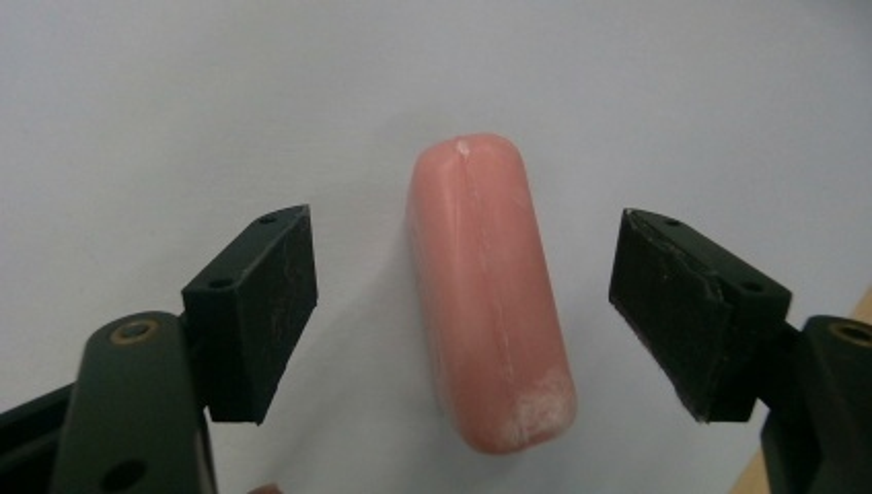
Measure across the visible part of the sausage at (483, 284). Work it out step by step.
Real span: about 7.5 cm
Endpoints: (453, 139), (518, 450)
Span in the image = sqrt((518 - 453)^2 + (450 - 139)^2) = 318 px
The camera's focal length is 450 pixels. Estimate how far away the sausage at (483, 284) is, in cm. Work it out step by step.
Distance from the camera = focal length * real span / span in the image = 450 * 7.5 / 318 = 10.6 cm
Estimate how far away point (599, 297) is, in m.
0.163
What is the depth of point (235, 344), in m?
0.074
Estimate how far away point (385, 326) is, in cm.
15.3
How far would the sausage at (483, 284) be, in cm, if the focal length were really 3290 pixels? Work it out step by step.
Distance from the camera = focal length * real span / span in the image = 3290 * 7.5 / 318 = 77.6 cm
